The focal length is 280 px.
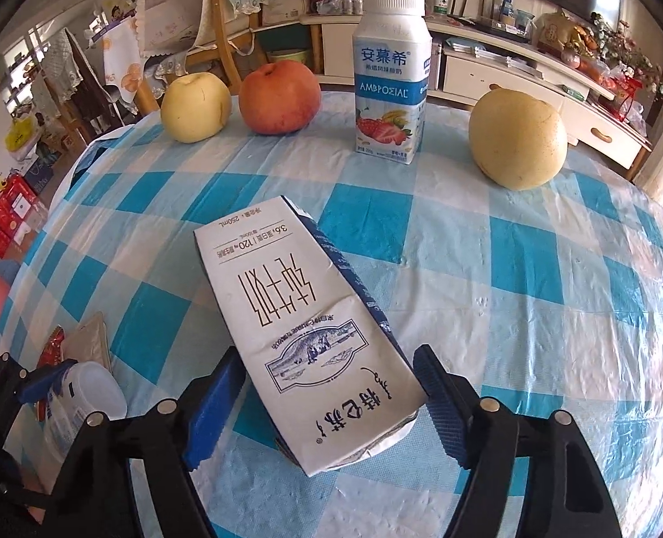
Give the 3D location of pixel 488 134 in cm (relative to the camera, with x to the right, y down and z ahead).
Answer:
(11.0, -9.6, 15.4)

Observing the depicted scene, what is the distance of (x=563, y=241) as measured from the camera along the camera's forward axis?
0.483 ft

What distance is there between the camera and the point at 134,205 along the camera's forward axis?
0.212 meters

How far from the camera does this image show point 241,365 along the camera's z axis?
99 millimetres

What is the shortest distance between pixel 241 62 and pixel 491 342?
5.873 ft

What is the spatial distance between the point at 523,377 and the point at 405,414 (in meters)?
0.078

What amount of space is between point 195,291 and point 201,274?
0.46 inches

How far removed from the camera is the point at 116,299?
15.8cm

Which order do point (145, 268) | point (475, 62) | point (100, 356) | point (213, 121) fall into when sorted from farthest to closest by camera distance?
point (475, 62)
point (213, 121)
point (145, 268)
point (100, 356)

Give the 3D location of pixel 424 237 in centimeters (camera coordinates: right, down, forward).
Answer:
(5.6, -1.9, 15.9)

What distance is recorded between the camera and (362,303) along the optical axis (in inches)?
4.22

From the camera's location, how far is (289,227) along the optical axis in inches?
5.18

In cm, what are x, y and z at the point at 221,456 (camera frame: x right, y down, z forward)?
(-5.4, 9.1, 10.4)

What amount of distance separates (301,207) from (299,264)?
0.074 meters

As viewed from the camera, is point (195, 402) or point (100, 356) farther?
point (100, 356)

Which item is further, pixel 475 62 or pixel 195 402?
pixel 475 62

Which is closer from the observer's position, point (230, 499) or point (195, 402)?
point (195, 402)

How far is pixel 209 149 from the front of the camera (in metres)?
0.240

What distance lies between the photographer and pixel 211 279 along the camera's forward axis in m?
0.115

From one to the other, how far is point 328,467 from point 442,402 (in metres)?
0.044

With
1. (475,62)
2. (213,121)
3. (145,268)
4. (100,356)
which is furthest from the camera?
(475,62)

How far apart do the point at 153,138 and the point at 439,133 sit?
0.353 m

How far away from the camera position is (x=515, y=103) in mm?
128
